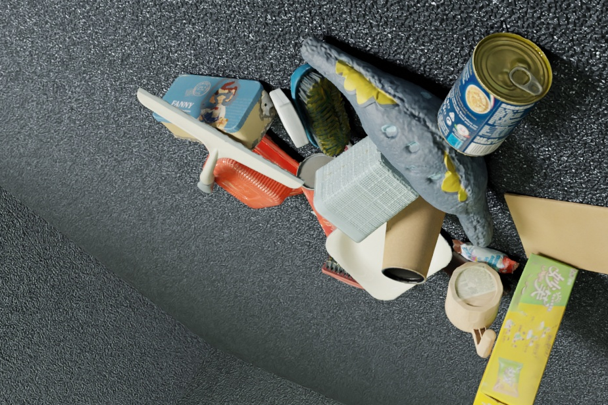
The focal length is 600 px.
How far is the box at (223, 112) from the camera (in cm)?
86.4
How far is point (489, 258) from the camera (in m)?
0.906
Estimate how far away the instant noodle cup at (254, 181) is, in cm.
98.9
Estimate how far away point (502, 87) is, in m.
0.546
